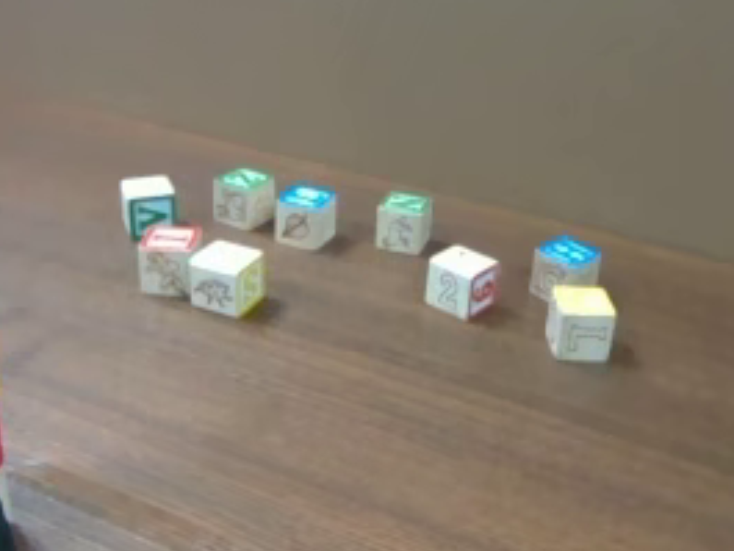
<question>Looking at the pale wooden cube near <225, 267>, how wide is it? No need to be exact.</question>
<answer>The pale wooden cube near <225, 267>: about 4 cm.</answer>
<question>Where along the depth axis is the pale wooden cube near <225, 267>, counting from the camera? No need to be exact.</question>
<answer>49 cm or so.</answer>
